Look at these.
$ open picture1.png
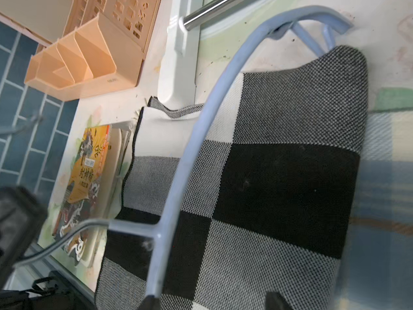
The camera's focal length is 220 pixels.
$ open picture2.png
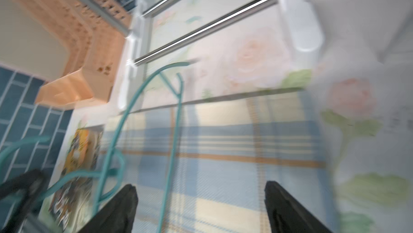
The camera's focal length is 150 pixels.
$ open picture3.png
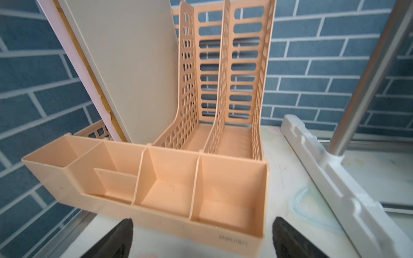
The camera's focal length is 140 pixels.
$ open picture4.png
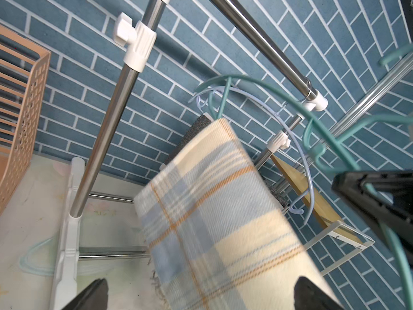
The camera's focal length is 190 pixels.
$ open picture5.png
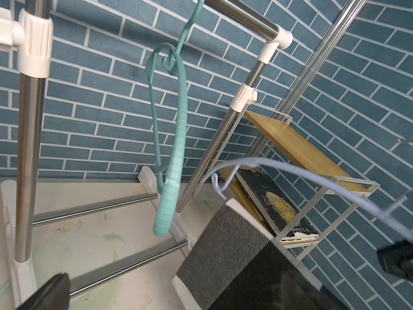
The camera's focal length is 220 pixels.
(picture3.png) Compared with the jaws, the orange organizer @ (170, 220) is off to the left.
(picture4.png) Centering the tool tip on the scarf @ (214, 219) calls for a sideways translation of sixteen millimetres right.
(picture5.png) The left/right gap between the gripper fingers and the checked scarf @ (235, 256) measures eighty-seven millimetres right.
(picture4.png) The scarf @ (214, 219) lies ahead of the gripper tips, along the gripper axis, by one hundred seventeen millimetres.
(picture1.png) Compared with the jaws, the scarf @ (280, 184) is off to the right.
